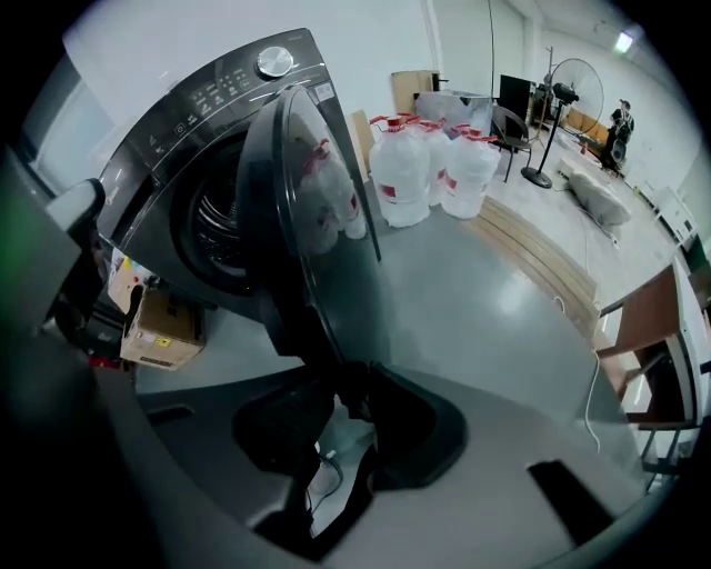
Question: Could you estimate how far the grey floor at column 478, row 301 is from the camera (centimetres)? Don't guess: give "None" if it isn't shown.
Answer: 66.3

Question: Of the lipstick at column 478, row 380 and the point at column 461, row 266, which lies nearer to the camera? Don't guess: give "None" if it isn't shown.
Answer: None

